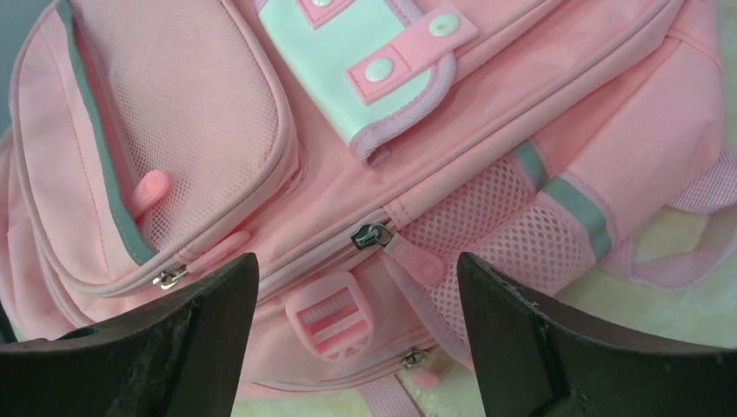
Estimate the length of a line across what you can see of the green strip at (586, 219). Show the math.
Physical span ≈ 4.0 cm
Edge pixels: (554, 179), (610, 249)
Apparent span = sqrt((610 - 554)^2 + (249 - 179)^2) = 90 px
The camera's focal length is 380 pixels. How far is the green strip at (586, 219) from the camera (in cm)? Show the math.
Depth = focal length * physical span / apparent span = 380 * 4.0 / 90 = 16.9 cm
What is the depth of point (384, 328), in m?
0.18
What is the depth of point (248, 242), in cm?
17.9
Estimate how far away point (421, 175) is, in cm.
16.5
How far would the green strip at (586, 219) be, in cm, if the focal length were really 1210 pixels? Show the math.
Depth = focal length * physical span / apparent span = 1210 * 4.0 / 90 = 53.8 cm
